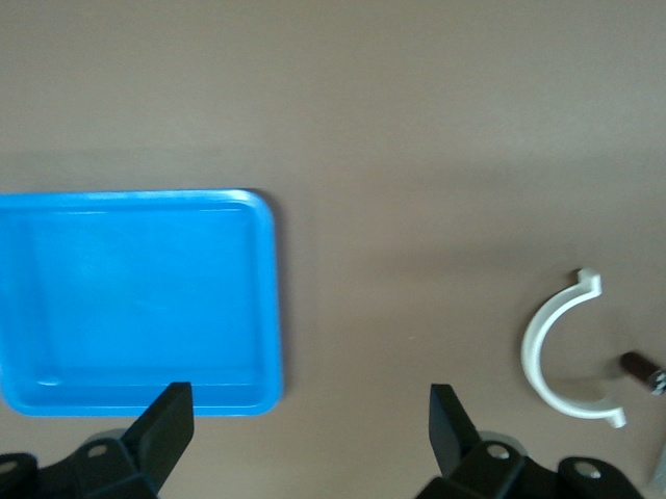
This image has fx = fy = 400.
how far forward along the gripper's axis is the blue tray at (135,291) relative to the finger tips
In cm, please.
30.7
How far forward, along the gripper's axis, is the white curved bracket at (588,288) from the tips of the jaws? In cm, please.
28.1
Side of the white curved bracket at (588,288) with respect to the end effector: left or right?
right
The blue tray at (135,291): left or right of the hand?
left
